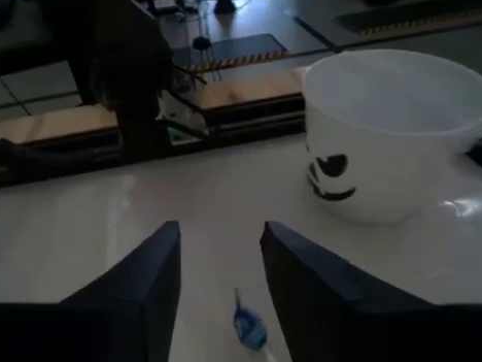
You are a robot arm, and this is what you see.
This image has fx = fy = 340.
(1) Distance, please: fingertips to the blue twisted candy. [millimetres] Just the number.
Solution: 172
